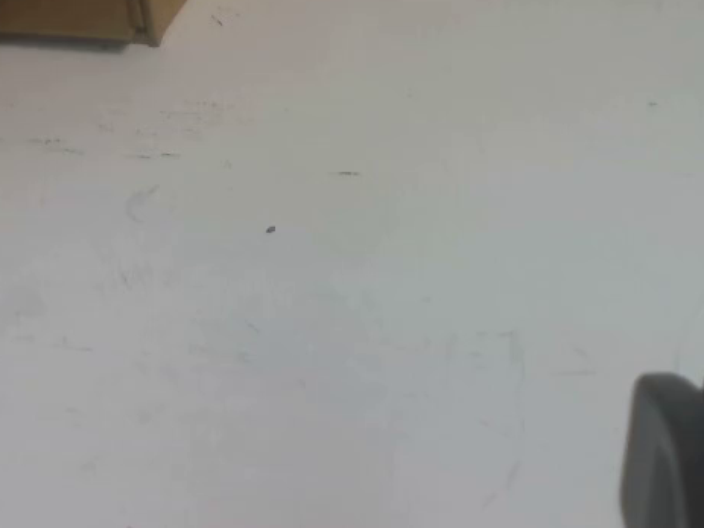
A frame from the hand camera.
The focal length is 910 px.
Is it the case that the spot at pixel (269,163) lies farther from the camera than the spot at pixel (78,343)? Yes
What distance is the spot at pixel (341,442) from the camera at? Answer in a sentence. The estimated depth of the spot at pixel (341,442) from the camera is 0.282m.
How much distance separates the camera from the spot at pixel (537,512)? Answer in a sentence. Relative to the camera, the spot at pixel (537,512) sits at a depth of 0.262m.
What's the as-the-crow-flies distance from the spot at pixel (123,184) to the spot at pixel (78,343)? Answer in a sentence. A straight line from the spot at pixel (123,184) to the spot at pixel (78,343) would be 0.094m long.
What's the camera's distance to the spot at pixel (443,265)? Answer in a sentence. The estimated depth of the spot at pixel (443,265) from the camera is 0.345m.
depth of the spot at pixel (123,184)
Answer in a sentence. Seen from the camera, the spot at pixel (123,184) lies at a depth of 0.389m.
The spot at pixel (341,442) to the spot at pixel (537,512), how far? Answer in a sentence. Taking depth into account, the spot at pixel (341,442) and the spot at pixel (537,512) are 0.062m apart.
